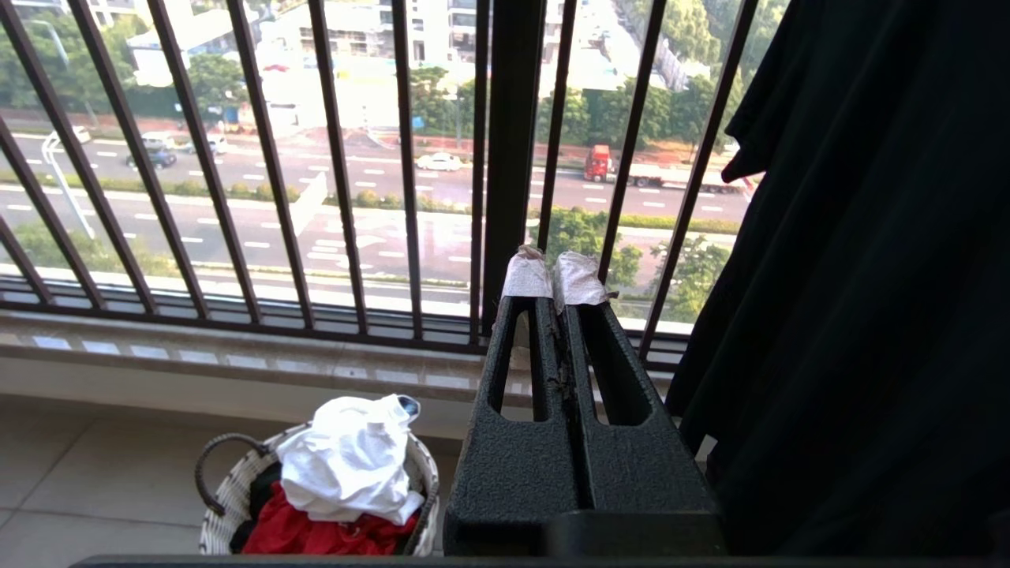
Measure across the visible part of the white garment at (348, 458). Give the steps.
Actual span ≈ 20.8 cm
Edge pixels: (346, 396), (351, 521)
Span in the image = √((351 − 346)² + (521 − 396)²) = 125 px
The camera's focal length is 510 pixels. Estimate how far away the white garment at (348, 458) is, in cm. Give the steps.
Depth = focal length × actual span / span in the image = 510 × 20.8 / 125 = 84.9 cm
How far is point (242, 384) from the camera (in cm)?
135.0
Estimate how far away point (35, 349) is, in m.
1.32
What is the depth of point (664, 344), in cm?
128.5
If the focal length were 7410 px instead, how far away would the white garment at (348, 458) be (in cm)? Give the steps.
Depth = focal length × actual span / span in the image = 7410 × 20.8 / 125 = 1233.0 cm
